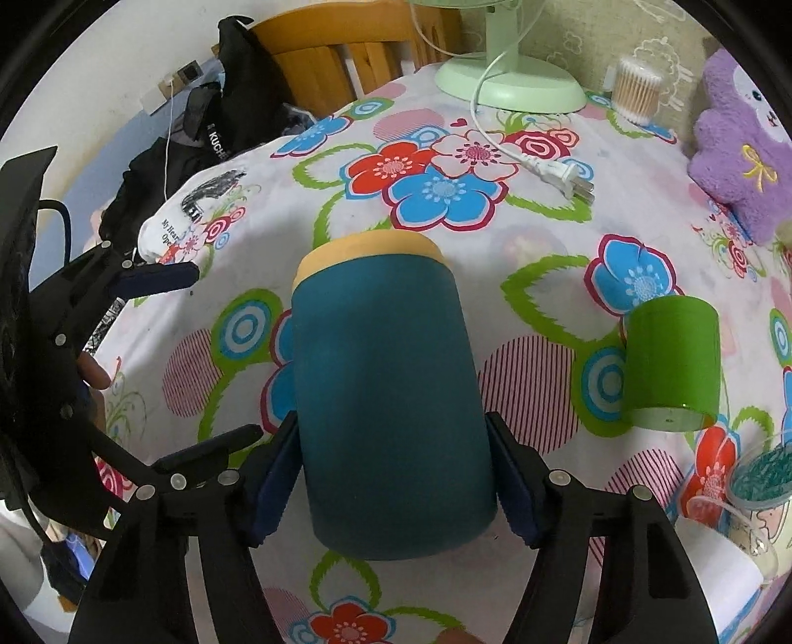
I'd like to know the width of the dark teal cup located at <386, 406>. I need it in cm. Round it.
~6 centimetres
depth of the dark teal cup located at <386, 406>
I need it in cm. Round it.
~8 centimetres
